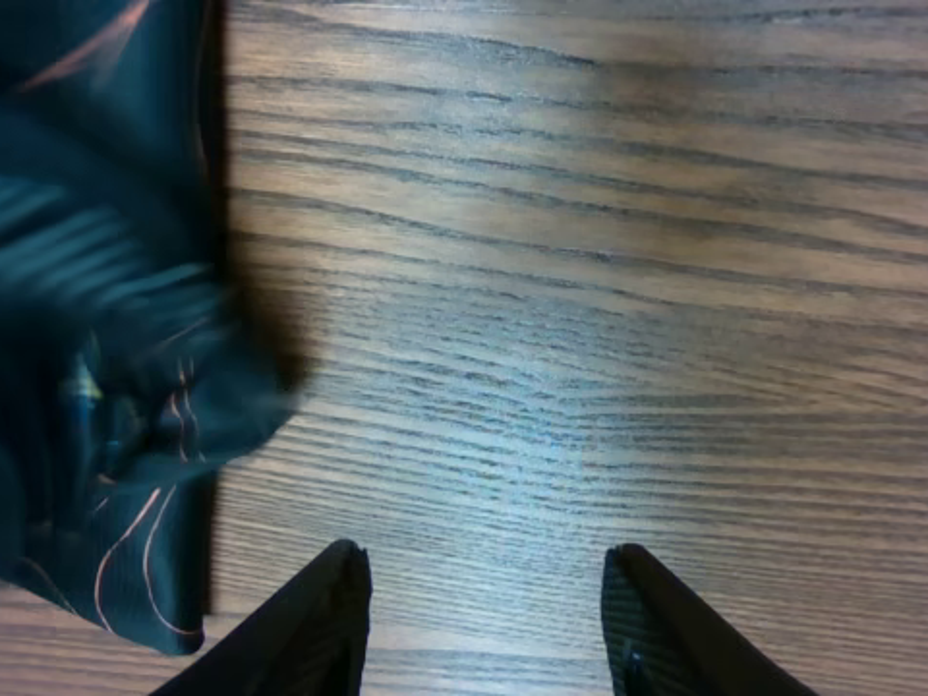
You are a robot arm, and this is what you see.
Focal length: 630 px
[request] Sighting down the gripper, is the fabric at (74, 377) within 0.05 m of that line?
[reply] No
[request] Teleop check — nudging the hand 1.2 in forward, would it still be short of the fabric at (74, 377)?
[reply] Yes
